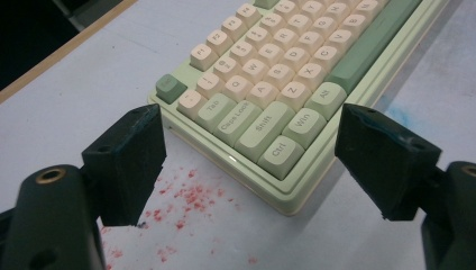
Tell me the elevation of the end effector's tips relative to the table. Roughly 63 mm.
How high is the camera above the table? Roughly 147 mm.
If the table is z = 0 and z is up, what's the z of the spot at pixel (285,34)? Roughly 31 mm.
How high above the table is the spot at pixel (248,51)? Roughly 34 mm.
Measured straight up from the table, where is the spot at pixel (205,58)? Roughly 36 mm.
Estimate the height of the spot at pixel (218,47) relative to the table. Roughly 35 mm.
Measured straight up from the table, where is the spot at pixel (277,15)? Roughly 35 mm.
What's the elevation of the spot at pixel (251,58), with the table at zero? Roughly 29 mm.
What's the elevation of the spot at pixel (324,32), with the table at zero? Roughly 29 mm.
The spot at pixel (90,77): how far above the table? Roughly 0 mm.
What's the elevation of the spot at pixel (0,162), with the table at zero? Roughly 0 mm.
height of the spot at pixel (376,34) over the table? Roughly 29 mm.
